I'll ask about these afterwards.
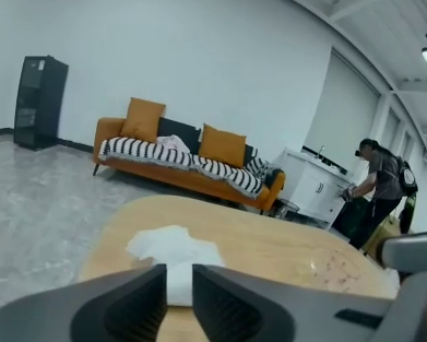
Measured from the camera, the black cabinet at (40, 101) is 109 centimeters away.
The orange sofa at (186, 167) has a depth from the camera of 127 centimeters.
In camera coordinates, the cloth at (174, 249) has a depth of 20 centimeters.
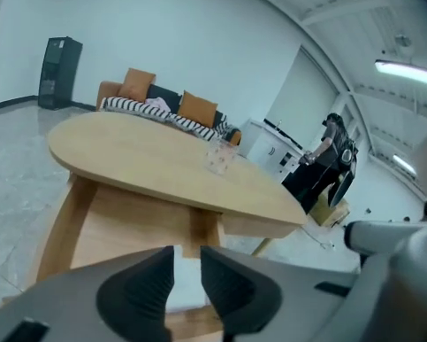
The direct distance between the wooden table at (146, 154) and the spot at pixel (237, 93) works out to 204 centimeters.
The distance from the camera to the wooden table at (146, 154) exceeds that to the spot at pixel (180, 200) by 6 centimeters.
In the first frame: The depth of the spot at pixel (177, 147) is 155 centimeters.
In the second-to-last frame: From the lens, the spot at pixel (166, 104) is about 171 centimeters away.
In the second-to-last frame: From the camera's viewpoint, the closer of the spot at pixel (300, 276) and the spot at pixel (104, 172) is the spot at pixel (300, 276).
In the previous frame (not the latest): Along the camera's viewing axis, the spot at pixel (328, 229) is 221 centimeters out.
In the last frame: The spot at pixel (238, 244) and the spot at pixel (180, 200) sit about 75 centimeters from each other.
